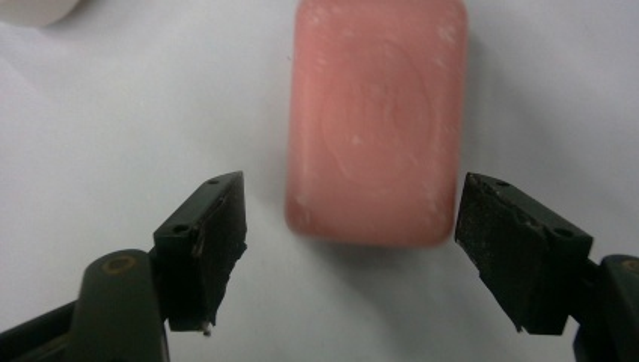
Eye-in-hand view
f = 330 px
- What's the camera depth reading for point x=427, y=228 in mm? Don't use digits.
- Ninety-five millimetres
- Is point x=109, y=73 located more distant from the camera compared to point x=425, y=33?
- Yep
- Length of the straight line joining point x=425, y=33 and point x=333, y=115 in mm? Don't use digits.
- Thirty-five millimetres
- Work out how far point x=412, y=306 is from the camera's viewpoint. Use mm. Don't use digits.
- One hundred twenty-nine millimetres
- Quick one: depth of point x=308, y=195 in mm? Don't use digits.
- Ninety-nine millimetres
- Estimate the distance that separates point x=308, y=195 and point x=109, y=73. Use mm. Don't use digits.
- One hundred one millimetres
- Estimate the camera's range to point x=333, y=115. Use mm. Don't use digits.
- Ninety-seven millimetres
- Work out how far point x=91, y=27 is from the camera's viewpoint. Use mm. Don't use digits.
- One hundred thirty-two millimetres
